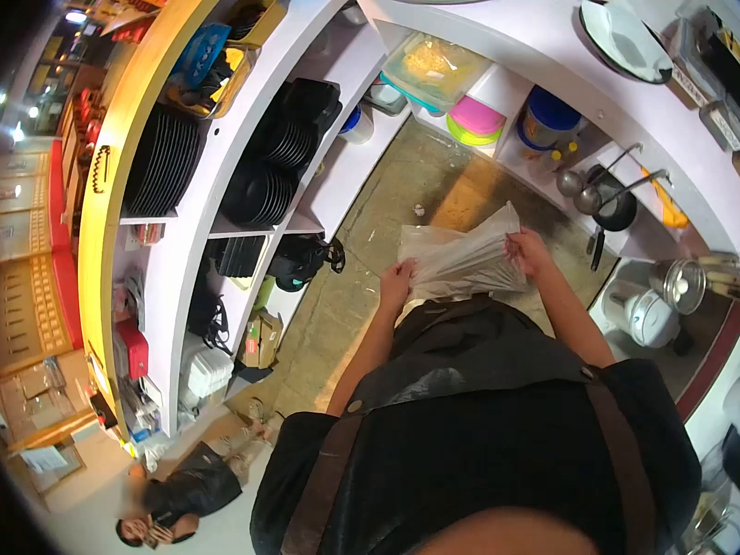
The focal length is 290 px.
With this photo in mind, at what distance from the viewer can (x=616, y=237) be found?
0.883m

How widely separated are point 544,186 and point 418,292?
2.855ft

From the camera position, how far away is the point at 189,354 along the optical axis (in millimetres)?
1010

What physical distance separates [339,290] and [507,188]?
950 millimetres

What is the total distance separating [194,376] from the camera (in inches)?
38.61

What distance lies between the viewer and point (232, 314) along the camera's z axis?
107.9 centimetres

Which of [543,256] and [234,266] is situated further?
[234,266]

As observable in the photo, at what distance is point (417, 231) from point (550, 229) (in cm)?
84.6

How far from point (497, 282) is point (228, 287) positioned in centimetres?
97.4

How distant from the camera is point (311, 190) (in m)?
1.231

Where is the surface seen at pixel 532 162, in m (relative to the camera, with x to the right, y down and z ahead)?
(0.652, -0.470, 0.954)

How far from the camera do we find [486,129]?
0.924m

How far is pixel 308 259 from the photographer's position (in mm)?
1203

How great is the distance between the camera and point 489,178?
1.145 m

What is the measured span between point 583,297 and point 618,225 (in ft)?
1.294

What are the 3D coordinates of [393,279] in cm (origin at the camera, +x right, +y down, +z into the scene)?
(4.4, 0.4, 54.2)

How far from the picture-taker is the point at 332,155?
120.3 centimetres

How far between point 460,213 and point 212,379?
1.311 metres

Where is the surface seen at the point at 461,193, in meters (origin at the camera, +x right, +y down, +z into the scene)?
(0.405, -0.378, 1.189)
